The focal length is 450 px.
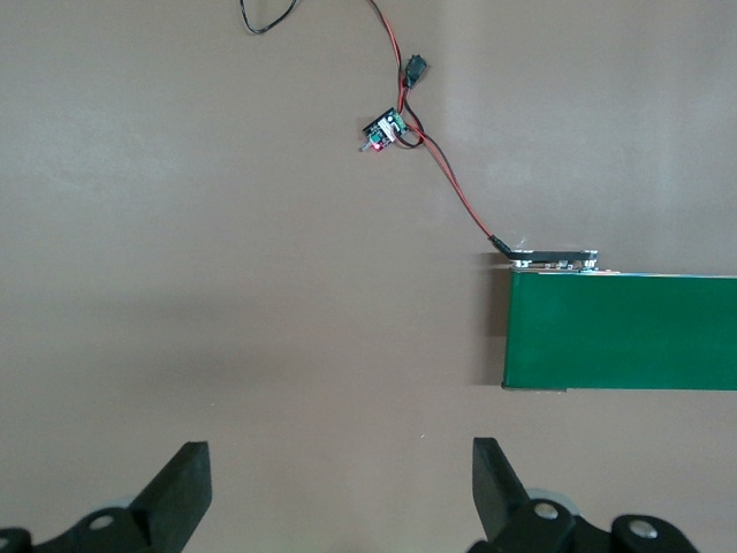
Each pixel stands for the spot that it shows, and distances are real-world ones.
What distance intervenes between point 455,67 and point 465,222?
202mm

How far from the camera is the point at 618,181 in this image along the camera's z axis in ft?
1.976

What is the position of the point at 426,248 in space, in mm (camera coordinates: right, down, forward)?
(74, -45, 610)

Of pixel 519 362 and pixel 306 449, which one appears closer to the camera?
pixel 519 362

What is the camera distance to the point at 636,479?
0.668m

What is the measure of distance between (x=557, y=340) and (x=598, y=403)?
0.167 meters

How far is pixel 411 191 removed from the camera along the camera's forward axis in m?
0.598

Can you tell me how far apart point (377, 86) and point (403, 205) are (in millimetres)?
157

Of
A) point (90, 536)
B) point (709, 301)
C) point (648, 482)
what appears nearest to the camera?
point (90, 536)

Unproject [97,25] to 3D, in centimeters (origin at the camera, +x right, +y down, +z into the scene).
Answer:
(-34.6, -32.2, 55.7)

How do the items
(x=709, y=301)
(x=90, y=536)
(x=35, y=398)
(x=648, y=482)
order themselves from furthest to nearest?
(x=648, y=482) > (x=35, y=398) > (x=709, y=301) > (x=90, y=536)

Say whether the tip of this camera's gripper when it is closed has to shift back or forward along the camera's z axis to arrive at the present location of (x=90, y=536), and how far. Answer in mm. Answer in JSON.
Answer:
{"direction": "back", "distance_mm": 66}

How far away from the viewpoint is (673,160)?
0.600 meters

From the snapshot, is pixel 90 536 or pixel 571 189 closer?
pixel 90 536

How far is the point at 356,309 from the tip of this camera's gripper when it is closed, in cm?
45.6

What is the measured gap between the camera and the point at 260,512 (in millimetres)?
659

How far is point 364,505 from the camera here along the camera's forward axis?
26.08 inches

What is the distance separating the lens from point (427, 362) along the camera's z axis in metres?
0.633

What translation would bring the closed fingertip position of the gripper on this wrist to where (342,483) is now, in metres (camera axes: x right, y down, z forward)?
(-0.034, 0.236, 0.492)

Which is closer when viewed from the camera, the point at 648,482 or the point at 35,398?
the point at 35,398

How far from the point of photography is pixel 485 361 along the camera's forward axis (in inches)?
24.99

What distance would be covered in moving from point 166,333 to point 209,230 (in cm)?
15.6

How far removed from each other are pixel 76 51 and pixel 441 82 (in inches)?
18.38

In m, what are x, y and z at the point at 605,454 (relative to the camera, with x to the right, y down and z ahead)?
(0.348, 0.258, 0.660)

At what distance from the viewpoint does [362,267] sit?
2.007 feet

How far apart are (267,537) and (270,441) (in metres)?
0.154

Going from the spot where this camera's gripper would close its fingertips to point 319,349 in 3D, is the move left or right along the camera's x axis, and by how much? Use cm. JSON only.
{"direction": "left", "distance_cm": 6.4}
